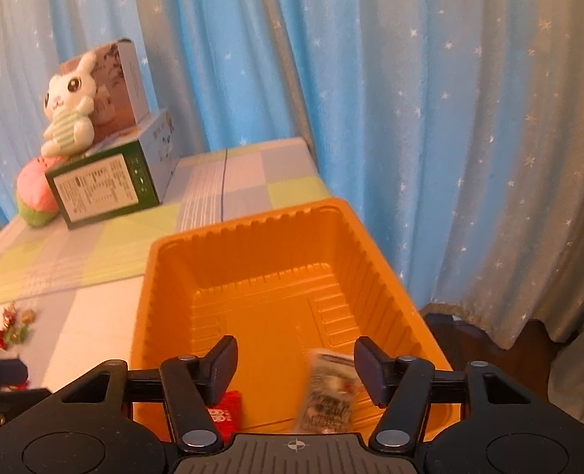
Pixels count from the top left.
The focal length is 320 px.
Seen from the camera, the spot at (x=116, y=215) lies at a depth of 53.9 centimeters.
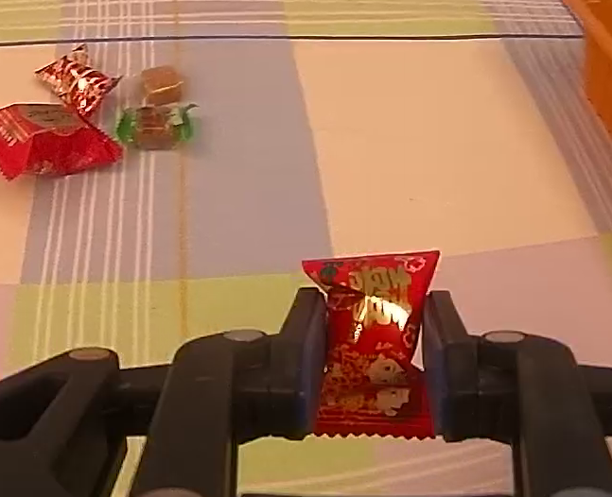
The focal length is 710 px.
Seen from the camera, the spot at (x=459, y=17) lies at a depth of 47.3 centimeters.
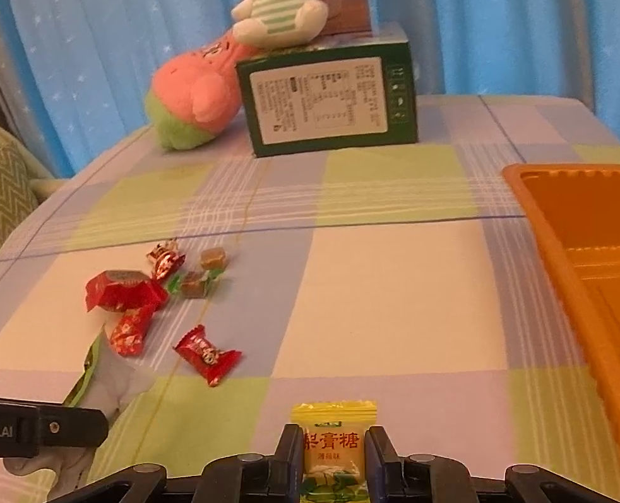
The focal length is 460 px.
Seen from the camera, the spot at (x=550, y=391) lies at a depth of 24.3 centimeters.
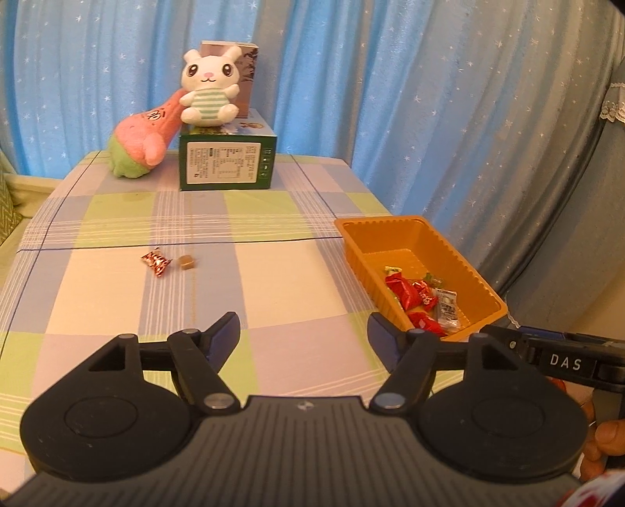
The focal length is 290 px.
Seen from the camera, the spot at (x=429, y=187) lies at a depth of 104.2 centimeters.
